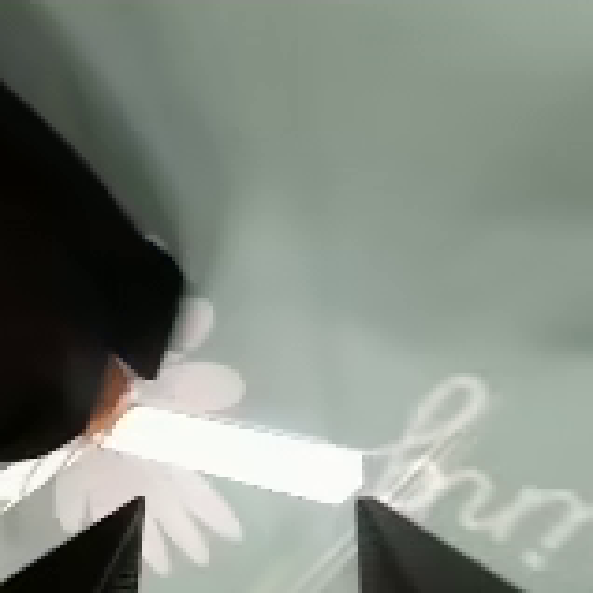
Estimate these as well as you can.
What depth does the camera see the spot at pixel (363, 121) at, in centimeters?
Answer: Approx. 18.1 cm.
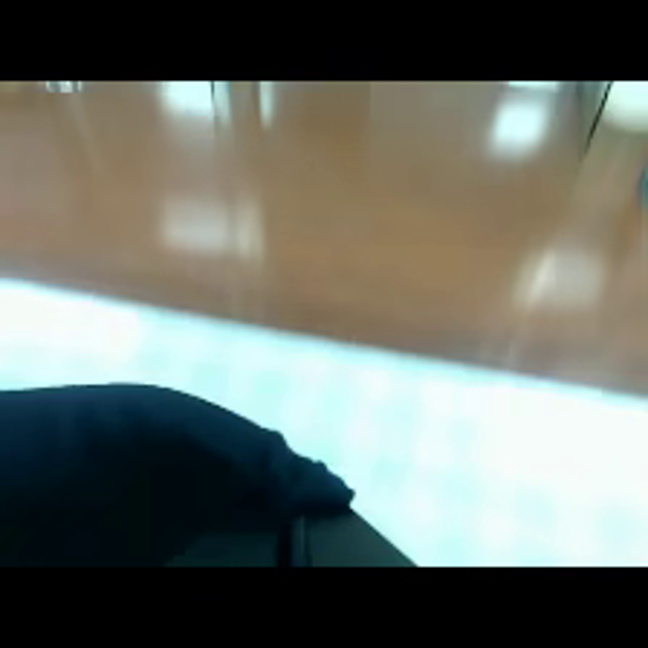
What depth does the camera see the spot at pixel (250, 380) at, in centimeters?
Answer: Approx. 78.0 cm.
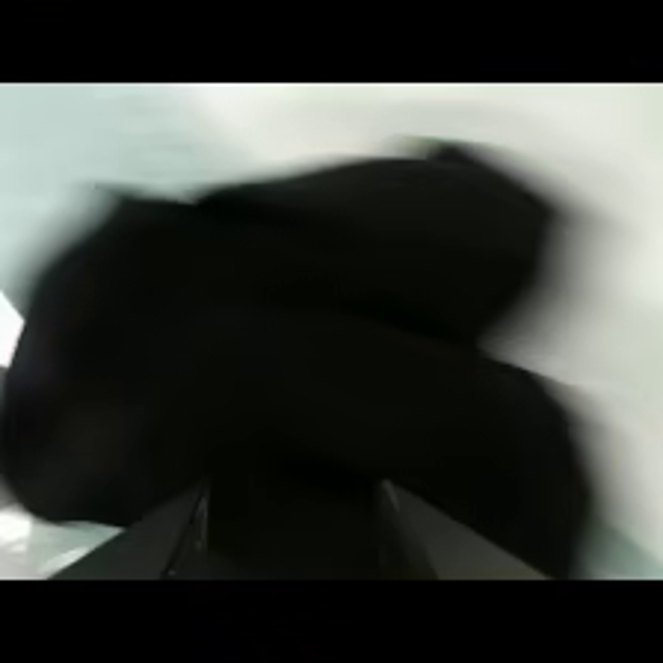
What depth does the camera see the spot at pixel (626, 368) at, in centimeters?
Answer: Approx. 29.0 cm.
